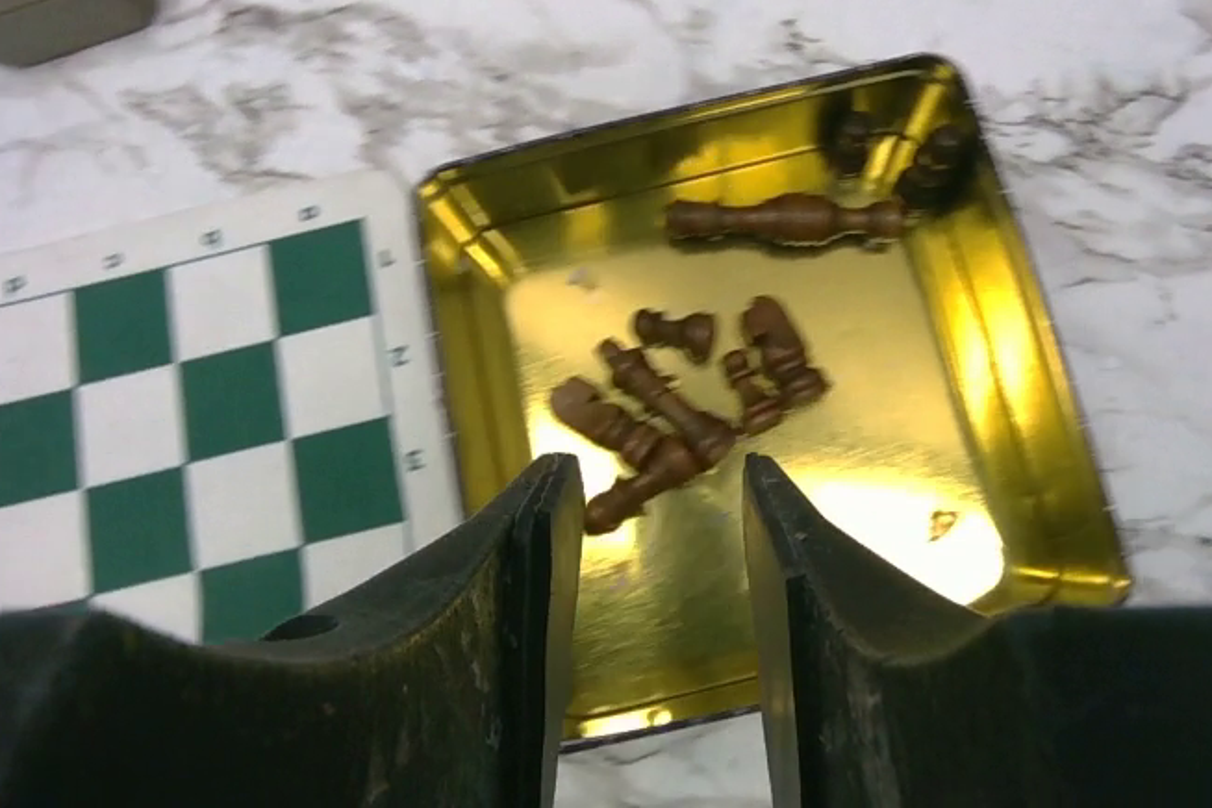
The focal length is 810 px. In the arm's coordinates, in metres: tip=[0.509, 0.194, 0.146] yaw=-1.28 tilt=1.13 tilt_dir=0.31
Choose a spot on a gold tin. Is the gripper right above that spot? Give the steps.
Gold tin: pixel (936, 454)
Where the gripper would land: (688, 517)
Gap right in the image: about 0.082 m
Gap up in the image: about 0.019 m
Image right, in the arm's axes = (cos(yaw), sin(yaw)) = (cos(-1.28), sin(-1.28)) = (0.287, -0.958)
Image up, in the arm's axes = (-sin(yaw), cos(yaw)) = (0.958, 0.287)
Move = gap right * image right + gap up * image up = 0.082 * (0.287, -0.958) + 0.019 * (0.958, 0.287) = (0.042, -0.073) m
Goal = tip + move = (0.509, 0.194) + (0.042, -0.073) = (0.551, 0.121) m
Length of the move = sqrt(0.042^2 + (-0.073)^2) = 0.084 m
Lined up (within 0.02 m)? 0.084 >= 0.02, so no
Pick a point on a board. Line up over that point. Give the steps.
Board: pixel (178, 464)
Where the gripper would land: (688, 517)
Gap right in the image: about -0.178 m
Gap up in the image: about 0.020 m
Image right, in the arm's axes = (cos(yaw), sin(yaw)) = (cos(-1.28), sin(-1.28)) = (0.287, -0.958)
Image up, in the arm's axes = (-sin(yaw), cos(yaw)) = (0.958, 0.287)
Move = gap right * image right + gap up * image up = -0.178 * (0.287, -0.958) + 0.020 * (0.958, 0.287) = (-0.032, 0.176) m
Goal = tip + move = (0.509, 0.194) + (-0.032, 0.176) = (0.477, 0.370) m
Length of the move = sqrt((-0.032)^2 + 0.176^2) = 0.179 m
Lined up already (within 0.02 m)? 0.179 >= 0.02, so no
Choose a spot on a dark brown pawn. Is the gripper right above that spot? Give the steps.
Dark brown pawn: pixel (686, 334)
Where the gripper would land: (688, 517)
Gap right in the image: about 0.001 m
Gap up in the image: about 0.058 m
Image right, in the arm's axes = (cos(yaw), sin(yaw)) = (cos(-1.28), sin(-1.28)) = (0.287, -0.958)
Image up, in the arm's axes = (-sin(yaw), cos(yaw)) = (0.958, 0.287)
Move = gap right * image right + gap up * image up = 0.001 * (0.287, -0.958) + 0.058 * (0.958, 0.287) = (0.056, 0.016) m
Goal = tip + move = (0.509, 0.194) + (0.056, 0.016) = (0.565, 0.210) m
Length of the move = sqrt(0.056^2 + 0.016^2) = 0.058 m
Lined up (within 0.02 m)? 0.058 >= 0.02, so no
